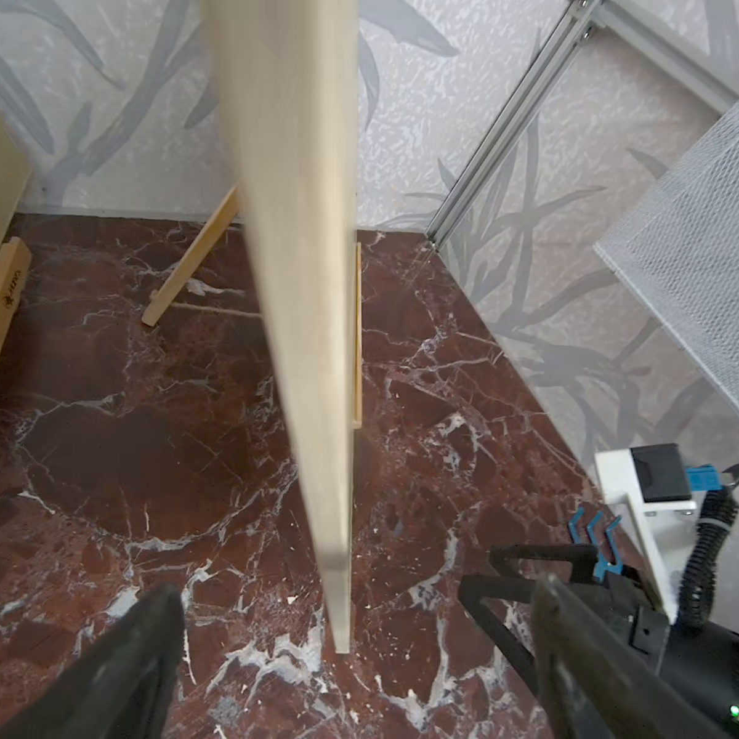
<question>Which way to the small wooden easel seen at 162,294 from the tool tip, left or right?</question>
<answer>left</answer>
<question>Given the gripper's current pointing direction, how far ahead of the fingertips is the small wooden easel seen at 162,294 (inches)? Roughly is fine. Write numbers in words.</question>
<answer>twelve inches</answer>
